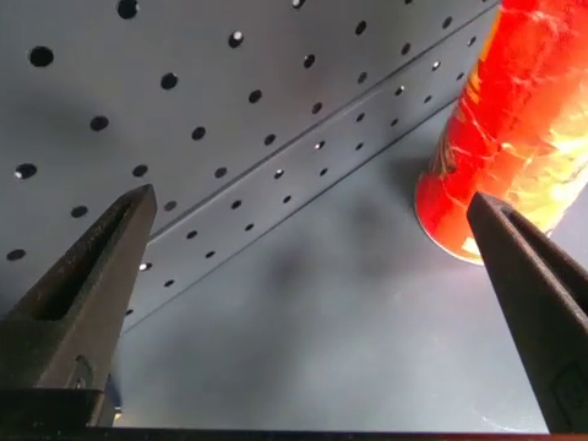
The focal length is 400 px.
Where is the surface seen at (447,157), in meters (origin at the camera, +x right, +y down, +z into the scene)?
(0.072, -0.030, 0.191)

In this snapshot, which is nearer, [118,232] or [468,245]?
[118,232]

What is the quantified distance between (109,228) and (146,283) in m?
0.10

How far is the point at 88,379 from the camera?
0.265ft

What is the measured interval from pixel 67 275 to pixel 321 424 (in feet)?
0.46

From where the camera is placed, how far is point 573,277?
92mm

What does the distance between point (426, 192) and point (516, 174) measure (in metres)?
0.05

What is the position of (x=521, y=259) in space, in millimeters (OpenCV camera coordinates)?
(56, 10, 100)

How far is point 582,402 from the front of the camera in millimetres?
79

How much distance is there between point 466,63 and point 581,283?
176 millimetres

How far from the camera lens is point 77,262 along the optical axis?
0.09 meters

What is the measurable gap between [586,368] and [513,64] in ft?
0.36

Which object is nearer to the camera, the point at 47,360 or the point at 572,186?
the point at 47,360

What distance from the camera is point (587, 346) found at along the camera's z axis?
79 mm

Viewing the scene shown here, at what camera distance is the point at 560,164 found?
6.23 inches

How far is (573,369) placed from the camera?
8.2 cm

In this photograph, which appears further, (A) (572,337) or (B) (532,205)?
(B) (532,205)

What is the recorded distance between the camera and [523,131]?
6.07 inches

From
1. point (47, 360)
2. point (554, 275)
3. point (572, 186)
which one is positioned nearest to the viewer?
point (47, 360)

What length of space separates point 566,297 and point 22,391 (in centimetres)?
10.5

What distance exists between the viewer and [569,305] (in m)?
0.08

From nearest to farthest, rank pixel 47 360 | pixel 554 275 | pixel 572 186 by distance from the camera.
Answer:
pixel 47 360 < pixel 554 275 < pixel 572 186

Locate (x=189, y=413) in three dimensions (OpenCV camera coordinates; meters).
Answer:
(-0.050, 0.092, 0.186)
